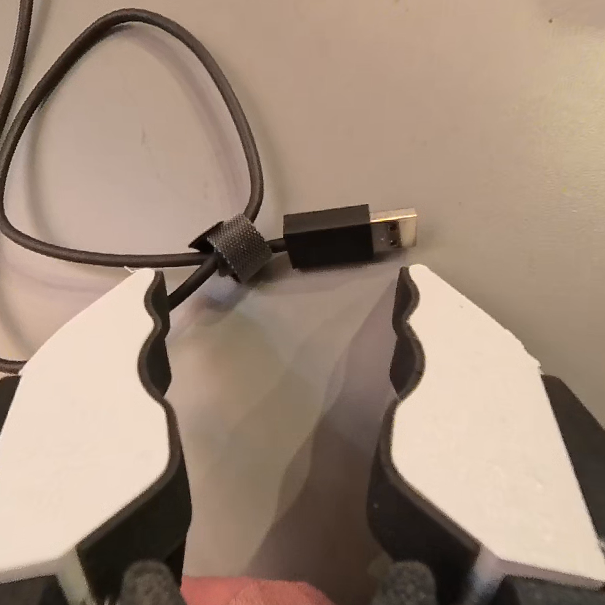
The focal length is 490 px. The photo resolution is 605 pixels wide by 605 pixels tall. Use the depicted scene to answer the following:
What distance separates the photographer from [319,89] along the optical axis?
0.160m

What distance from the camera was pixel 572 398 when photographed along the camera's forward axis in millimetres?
85

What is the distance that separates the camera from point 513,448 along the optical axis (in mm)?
76

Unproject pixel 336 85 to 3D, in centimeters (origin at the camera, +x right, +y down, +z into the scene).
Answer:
(1.1, -6.9, 16.0)

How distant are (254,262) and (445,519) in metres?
0.093

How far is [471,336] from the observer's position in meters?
0.100

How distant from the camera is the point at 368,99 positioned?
0.157 metres

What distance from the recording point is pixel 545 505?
68mm

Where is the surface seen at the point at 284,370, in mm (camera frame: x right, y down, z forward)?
(-6, 20, 147)

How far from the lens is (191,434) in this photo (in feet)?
0.487

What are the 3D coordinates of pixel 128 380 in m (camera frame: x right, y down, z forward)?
(-0.031, 0.014, 0.086)

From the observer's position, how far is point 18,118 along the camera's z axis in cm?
17.1

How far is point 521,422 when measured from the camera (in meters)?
0.081
